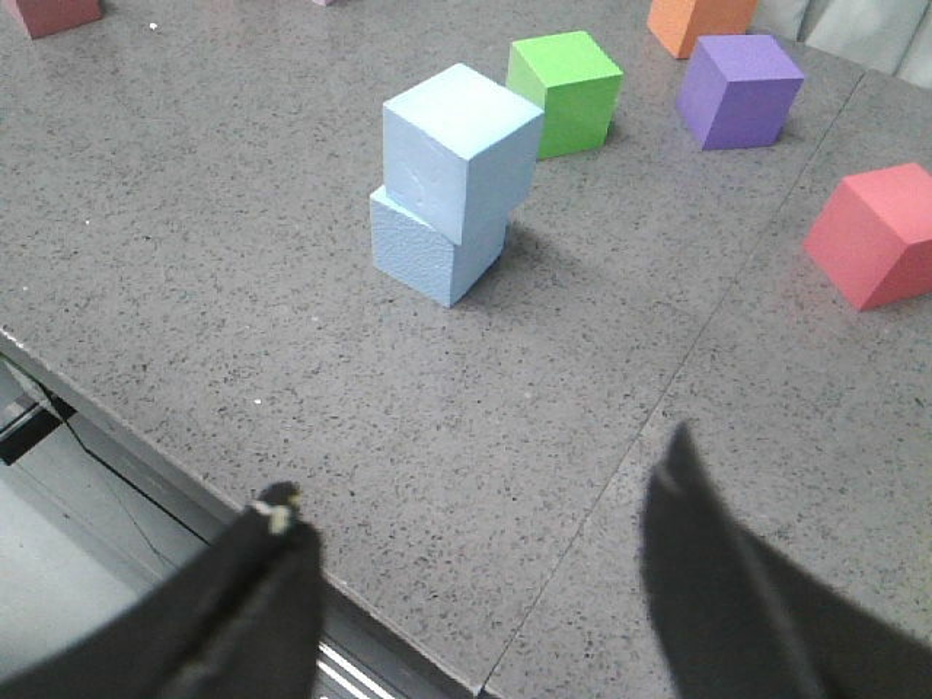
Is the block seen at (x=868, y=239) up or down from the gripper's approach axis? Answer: down
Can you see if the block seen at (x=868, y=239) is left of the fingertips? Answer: nope
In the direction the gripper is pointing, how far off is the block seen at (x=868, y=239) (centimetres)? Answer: 33.7 centimeters
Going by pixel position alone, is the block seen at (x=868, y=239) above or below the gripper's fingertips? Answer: above
